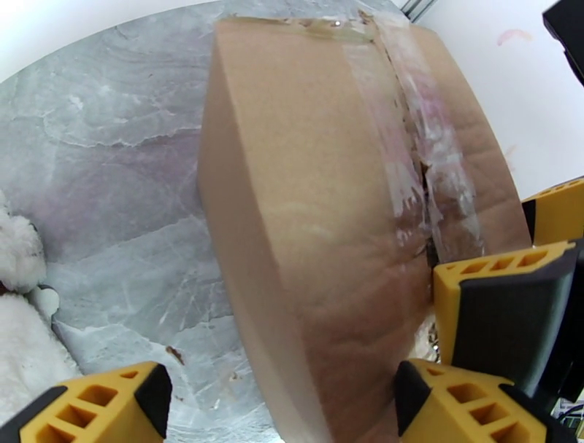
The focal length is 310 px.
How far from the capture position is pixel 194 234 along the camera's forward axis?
0.754 ft

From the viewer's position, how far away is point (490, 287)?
0.066 m

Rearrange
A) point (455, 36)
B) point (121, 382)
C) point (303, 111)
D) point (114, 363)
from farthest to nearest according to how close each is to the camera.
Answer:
point (455, 36)
point (114, 363)
point (303, 111)
point (121, 382)

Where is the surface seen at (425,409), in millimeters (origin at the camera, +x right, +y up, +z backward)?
(40, -51, -68)

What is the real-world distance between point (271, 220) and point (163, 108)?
0.214 m

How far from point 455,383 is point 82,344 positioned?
0.237m

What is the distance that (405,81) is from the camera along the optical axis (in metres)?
0.112

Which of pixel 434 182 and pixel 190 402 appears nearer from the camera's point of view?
pixel 434 182

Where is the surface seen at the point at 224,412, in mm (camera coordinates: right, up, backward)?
(-48, -144, -205)

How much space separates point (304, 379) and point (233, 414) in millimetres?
159

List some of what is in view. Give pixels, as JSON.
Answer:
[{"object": "white plush toy", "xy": [19, 320]}]

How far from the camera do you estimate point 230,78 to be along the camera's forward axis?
0.301 ft

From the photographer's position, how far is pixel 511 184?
0.123 meters

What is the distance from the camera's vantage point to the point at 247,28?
0.096 m

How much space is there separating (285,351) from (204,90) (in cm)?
24.4

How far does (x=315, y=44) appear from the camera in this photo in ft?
0.333

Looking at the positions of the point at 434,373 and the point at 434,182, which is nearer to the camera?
the point at 434,373

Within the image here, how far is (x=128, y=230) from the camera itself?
0.702ft
